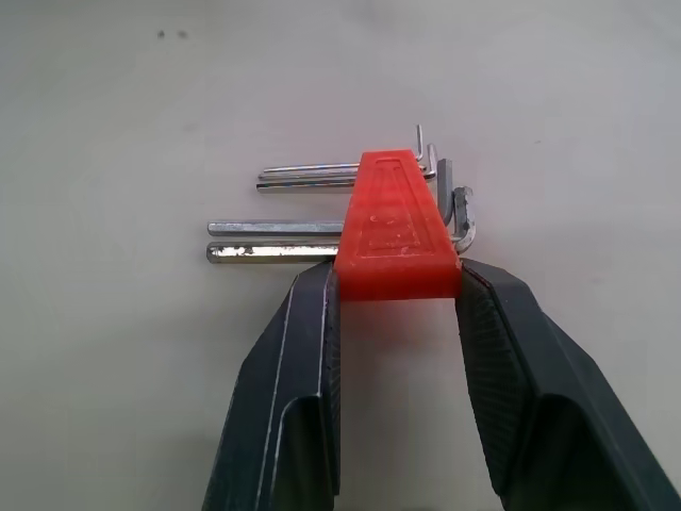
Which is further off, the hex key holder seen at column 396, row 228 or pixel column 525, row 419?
The hex key holder seen at column 396, row 228.
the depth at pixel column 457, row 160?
~5.4 inches.
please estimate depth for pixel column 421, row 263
~3.5 inches.
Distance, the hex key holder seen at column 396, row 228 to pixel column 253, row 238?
~1.6 inches.
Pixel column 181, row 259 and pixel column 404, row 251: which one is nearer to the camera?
Pixel column 404, row 251.
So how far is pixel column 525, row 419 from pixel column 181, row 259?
~3.5 inches.
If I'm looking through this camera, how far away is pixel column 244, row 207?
~4.7 inches.
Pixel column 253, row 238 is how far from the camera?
~4.6 inches.
